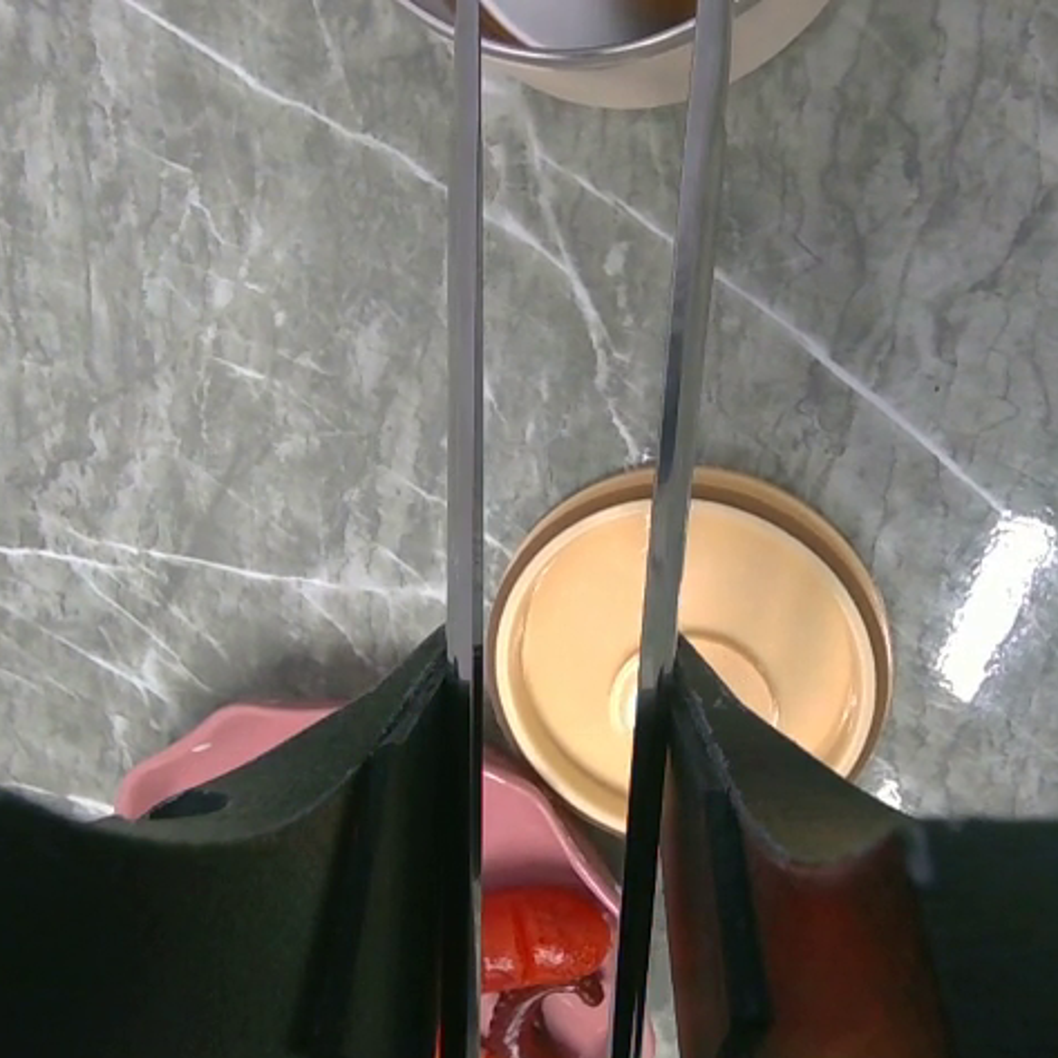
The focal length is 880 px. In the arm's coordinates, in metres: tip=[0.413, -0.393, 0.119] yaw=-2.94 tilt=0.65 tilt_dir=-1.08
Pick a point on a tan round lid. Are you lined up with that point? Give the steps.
Tan round lid: at (772, 613)
Going straight down, the gripper lands at: (653, 527)
Offset right in the picture ≈ 0.032 m
Offset up in the picture ≈ -0.023 m
Picture right, in the arm's axes = (cos(yaw), sin(yaw)) = (cos(-2.94), sin(-2.94)) = (-0.980, -0.200)
Picture up, in the arm's axes = (-sin(yaw), cos(yaw)) = (0.200, -0.980)
Move = offset right * picture right + offset up * picture up = 0.032 * (-0.980, -0.200) + (-0.023) * (0.200, -0.980) = (-0.036, 0.016) m
Goal = tip + move = (0.413, -0.393) + (-0.036, 0.016) = (0.377, -0.377) m
Length of the move = sqrt((-0.036)^2 + 0.016^2) = 0.039 m
Lined up (within 0.02 m)? 0.039 >= 0.02, so no
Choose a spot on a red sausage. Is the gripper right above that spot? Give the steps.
Red sausage: at (544, 933)
Going straight down, the gripper lands at: (653, 527)
Offset right in the picture ≈ -0.028 m
Offset up in the picture ≈ -0.124 m
Picture right, in the arm's axes = (cos(yaw), sin(yaw)) = (cos(-2.94), sin(-2.94)) = (-0.980, -0.200)
Picture up, in the arm's axes = (-sin(yaw), cos(yaw)) = (0.200, -0.980)
Move = offset right * picture right + offset up * picture up = -0.028 * (-0.980, -0.200) + (-0.124) * (0.200, -0.980) = (0.003, 0.127) m
Goal = tip + move = (0.413, -0.393) + (0.003, 0.127) = (0.416, -0.266) m
Length of the move = sqrt(0.003^2 + 0.127^2) = 0.127 m
Lined up (within 0.02 m)? 0.127 >= 0.02, so no
